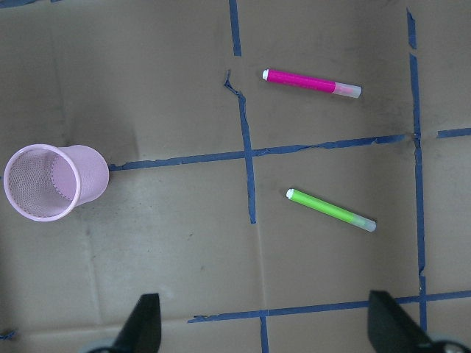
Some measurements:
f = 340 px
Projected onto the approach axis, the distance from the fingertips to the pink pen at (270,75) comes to 315 millimeters.
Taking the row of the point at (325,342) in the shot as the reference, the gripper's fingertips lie above it.
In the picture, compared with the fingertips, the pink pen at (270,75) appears higher.
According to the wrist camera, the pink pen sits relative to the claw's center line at 166 millimeters up.
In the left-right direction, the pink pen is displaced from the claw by 32 millimeters right.
